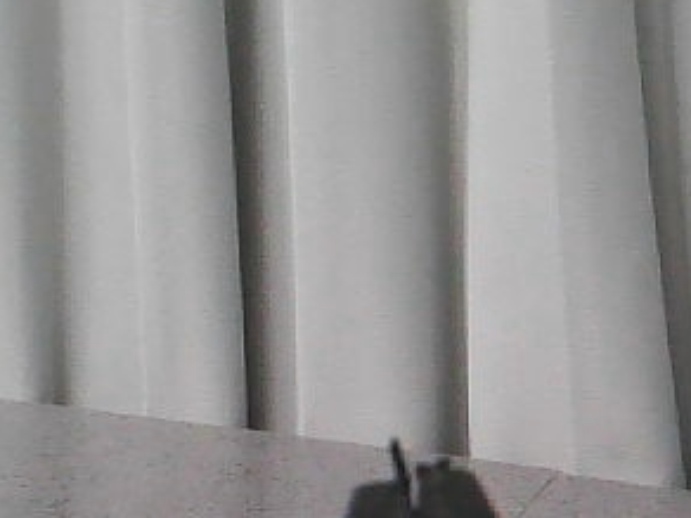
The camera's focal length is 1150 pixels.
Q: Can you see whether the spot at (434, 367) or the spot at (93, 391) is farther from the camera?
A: spot at (93, 391)
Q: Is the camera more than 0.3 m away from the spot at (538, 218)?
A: yes
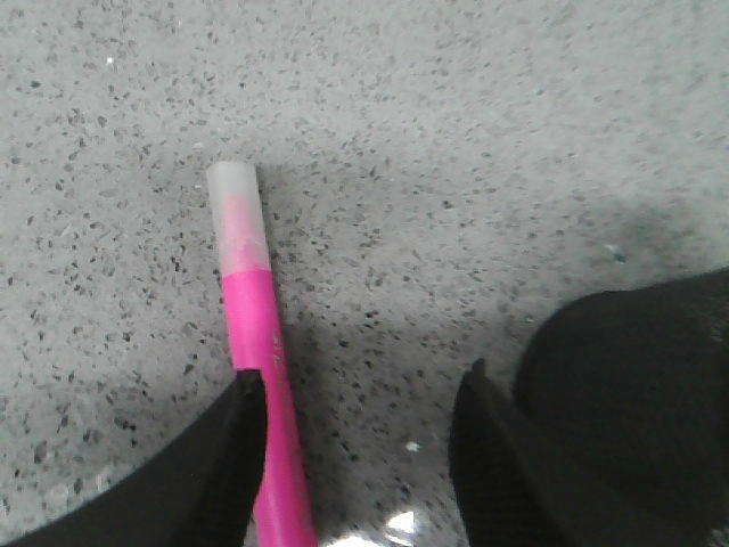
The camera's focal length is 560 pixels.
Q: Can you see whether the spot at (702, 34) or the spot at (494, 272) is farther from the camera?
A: spot at (702, 34)
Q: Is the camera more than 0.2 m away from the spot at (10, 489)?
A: no
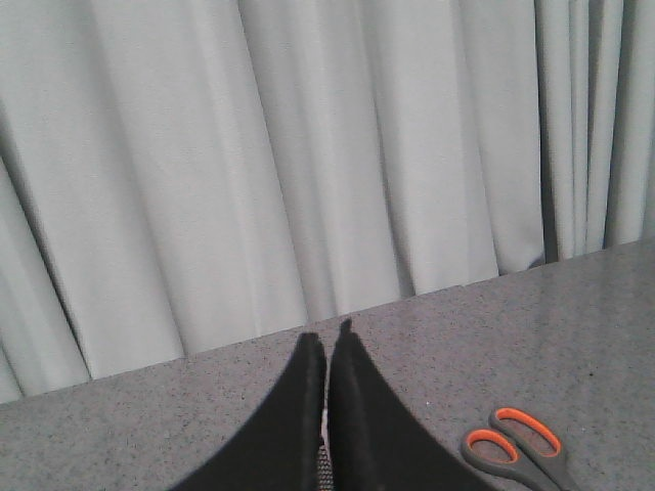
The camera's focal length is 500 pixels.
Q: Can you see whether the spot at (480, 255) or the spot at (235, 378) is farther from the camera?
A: spot at (480, 255)
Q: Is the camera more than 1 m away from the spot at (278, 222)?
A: no
